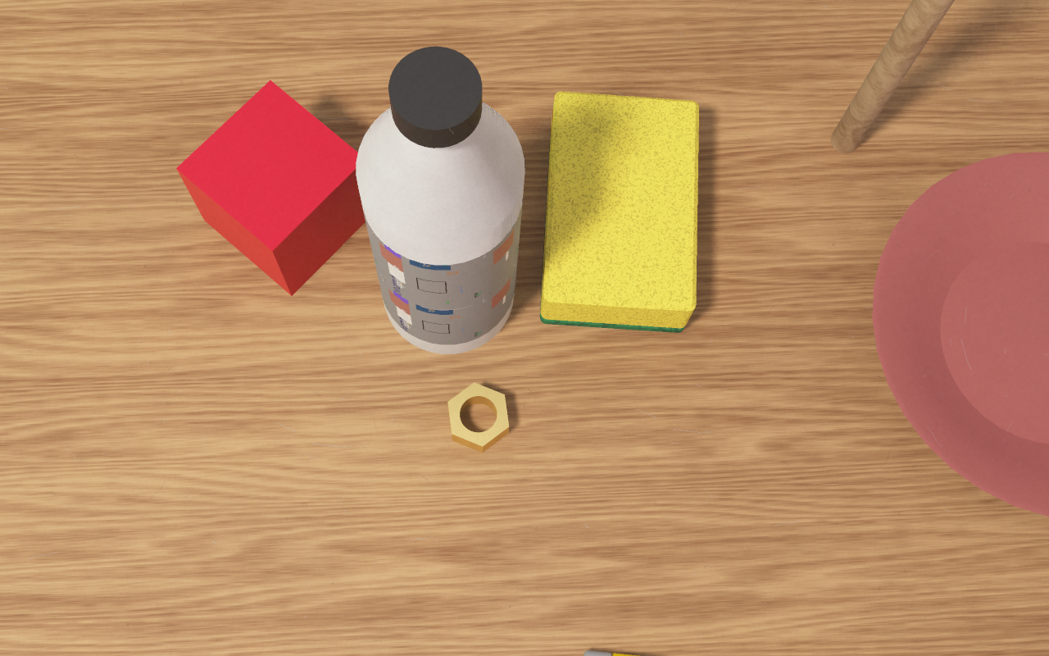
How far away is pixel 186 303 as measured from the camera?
571mm

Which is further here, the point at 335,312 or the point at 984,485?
the point at 335,312

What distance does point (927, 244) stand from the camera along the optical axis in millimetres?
578

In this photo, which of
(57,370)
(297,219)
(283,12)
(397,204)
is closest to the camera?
(397,204)

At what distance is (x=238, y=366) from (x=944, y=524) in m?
0.328

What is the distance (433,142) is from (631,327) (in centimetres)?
20.1

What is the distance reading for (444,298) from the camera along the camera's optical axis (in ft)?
1.620

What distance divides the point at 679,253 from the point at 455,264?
133mm

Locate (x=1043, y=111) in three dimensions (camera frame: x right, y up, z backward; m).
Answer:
(0.262, 0.109, -0.619)

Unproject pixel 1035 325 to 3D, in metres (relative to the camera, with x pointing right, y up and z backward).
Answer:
(0.241, 0.001, -0.579)

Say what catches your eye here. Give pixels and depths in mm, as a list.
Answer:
- nut (482, 398): 551 mm
- sponge (621, 212): 556 mm

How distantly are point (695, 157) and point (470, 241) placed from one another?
0.166 metres

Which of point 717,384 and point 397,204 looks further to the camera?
point 717,384

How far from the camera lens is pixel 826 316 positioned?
581 mm

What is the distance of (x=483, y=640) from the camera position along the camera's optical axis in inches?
20.83

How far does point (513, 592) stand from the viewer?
0.536m

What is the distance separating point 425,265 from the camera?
45.9cm

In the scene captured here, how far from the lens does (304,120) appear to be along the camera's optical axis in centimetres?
53.8
